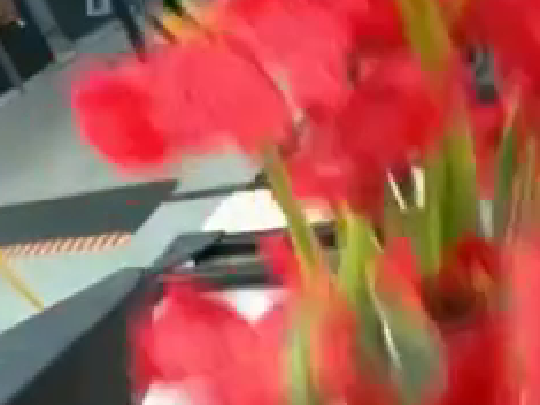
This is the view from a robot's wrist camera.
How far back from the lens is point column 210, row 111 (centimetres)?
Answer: 9.1 cm
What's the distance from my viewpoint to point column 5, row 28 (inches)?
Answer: 194.2 in
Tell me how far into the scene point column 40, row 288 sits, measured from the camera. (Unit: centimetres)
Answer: 279.2 cm
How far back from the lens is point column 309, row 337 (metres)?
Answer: 0.089 m
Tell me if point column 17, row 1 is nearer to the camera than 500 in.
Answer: Yes
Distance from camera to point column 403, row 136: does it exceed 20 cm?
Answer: No
